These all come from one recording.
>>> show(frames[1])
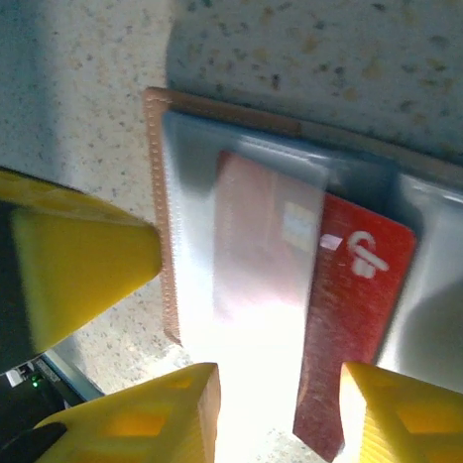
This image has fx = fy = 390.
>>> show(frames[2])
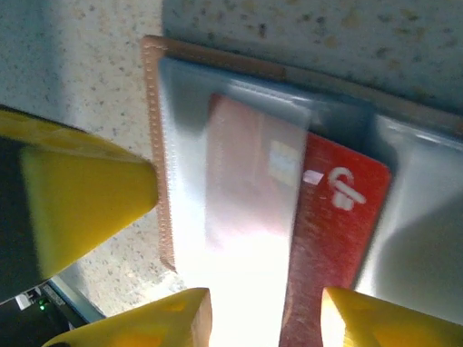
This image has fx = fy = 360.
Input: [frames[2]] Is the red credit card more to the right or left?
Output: right
